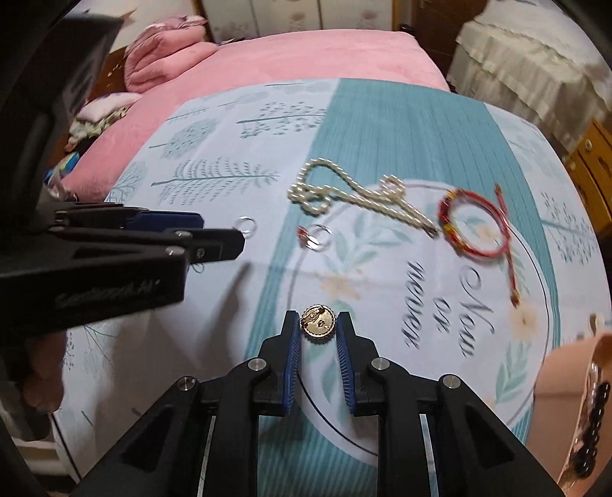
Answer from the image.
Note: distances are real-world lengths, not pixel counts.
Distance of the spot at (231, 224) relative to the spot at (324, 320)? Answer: Straight line: 9.6 cm.
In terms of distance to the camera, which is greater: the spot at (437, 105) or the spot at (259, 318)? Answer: It would be the spot at (437, 105).
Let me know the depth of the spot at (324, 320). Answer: 12.4 cm.
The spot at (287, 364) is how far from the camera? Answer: Looks like 8.1 cm.
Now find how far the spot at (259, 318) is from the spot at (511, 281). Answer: Looks like 16.8 cm.
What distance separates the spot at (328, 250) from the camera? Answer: Close to 14.4 cm.
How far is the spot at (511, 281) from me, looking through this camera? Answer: Roughly 12.0 cm from the viewpoint.
